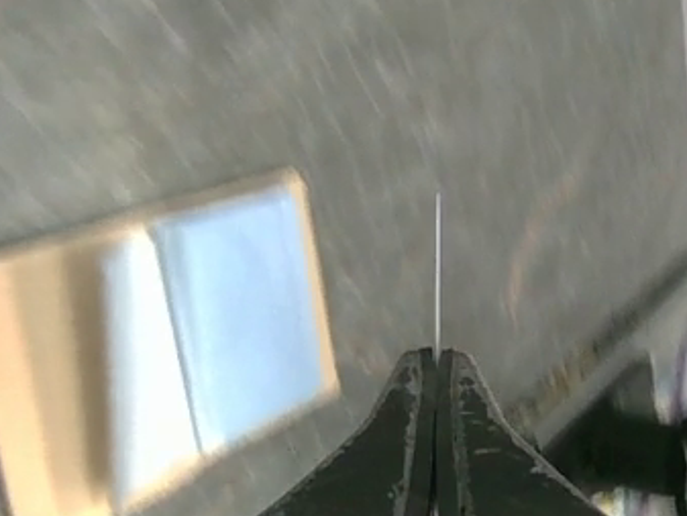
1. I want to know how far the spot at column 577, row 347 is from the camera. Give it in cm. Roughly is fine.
Roughly 62 centimeters.
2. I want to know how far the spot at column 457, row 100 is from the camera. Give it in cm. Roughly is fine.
Roughly 49 centimeters.
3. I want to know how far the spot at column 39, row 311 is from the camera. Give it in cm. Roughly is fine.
Roughly 31 centimeters.
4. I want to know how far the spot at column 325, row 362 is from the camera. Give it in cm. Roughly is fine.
Roughly 41 centimeters.
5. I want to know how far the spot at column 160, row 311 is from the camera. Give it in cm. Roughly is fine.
Roughly 34 centimeters.
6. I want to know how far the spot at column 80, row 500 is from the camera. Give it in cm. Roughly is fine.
Roughly 32 centimeters.
